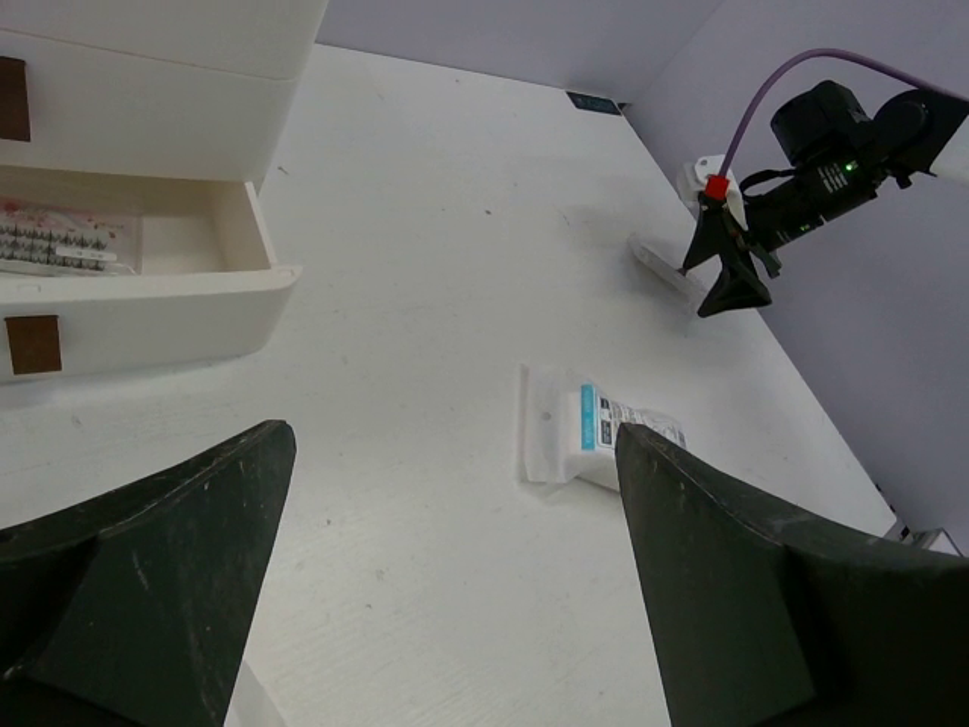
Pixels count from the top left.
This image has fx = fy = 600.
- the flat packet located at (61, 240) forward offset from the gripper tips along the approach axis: 0.198 m
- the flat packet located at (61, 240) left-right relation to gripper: left
